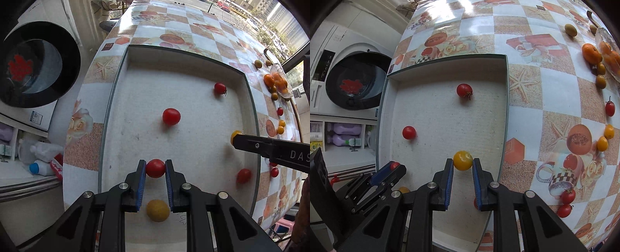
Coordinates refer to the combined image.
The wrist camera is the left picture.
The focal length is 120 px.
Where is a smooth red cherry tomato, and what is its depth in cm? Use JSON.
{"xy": [155, 168], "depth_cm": 11.1}
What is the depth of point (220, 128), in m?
0.159
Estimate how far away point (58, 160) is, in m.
0.477
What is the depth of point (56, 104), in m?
0.665
